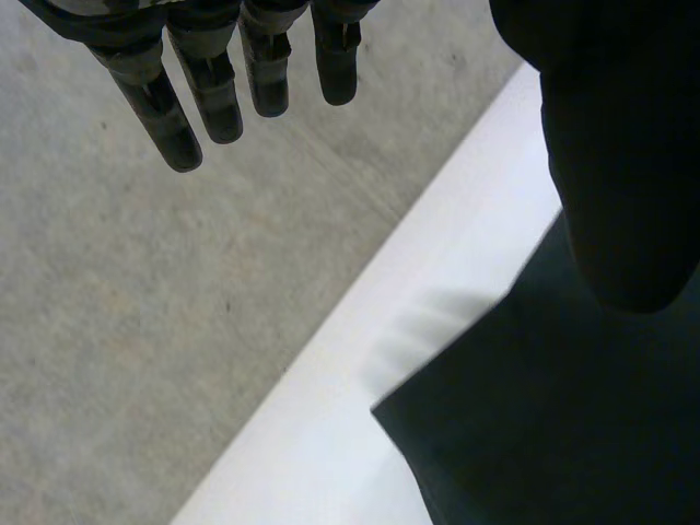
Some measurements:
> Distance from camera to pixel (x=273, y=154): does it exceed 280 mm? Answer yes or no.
Yes
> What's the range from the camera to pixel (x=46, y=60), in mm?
446
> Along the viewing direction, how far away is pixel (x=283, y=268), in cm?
54.8
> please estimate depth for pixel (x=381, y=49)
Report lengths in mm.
556
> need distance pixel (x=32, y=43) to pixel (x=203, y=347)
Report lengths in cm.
37.3
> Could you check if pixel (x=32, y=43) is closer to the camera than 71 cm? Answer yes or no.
Yes
